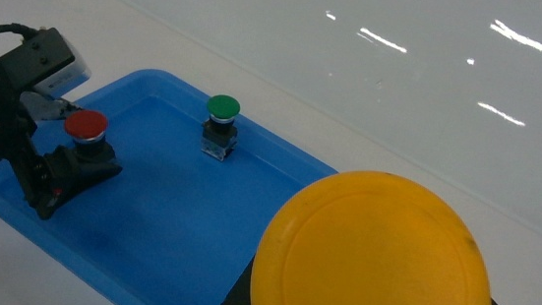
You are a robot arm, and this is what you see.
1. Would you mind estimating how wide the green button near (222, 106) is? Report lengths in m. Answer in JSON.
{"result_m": 0.035}
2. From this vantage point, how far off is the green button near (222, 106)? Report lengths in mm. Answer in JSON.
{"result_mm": 439}
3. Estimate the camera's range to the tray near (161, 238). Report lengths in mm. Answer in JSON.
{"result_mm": 388}
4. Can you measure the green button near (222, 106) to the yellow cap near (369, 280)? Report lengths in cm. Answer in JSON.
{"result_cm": 39.5}
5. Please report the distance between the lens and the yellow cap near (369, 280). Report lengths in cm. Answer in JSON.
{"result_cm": 6.5}
